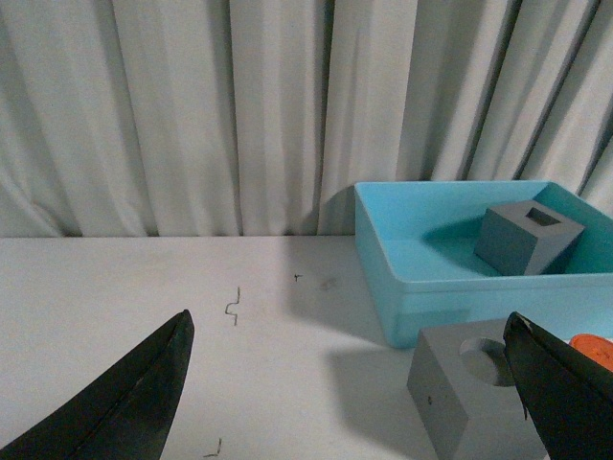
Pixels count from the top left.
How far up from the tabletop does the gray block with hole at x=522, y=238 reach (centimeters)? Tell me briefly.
It's 8.7cm tall.
